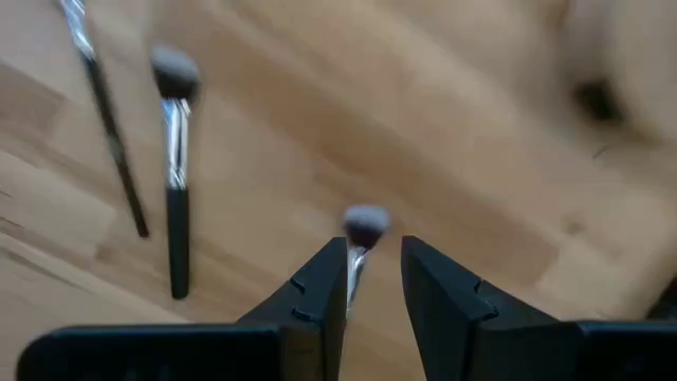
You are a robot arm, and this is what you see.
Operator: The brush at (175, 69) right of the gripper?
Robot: No
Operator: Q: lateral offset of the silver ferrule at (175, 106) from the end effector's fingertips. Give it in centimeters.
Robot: Left 10.3 cm
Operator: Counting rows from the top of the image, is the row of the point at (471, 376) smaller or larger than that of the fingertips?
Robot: Larger
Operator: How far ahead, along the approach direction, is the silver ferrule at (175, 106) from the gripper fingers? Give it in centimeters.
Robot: 9.3 cm
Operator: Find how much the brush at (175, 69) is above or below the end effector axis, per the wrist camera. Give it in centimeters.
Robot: Up 5.2 cm
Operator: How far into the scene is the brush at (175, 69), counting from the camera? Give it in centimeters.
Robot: 18.0 cm
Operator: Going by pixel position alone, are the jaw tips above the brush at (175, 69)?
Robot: No
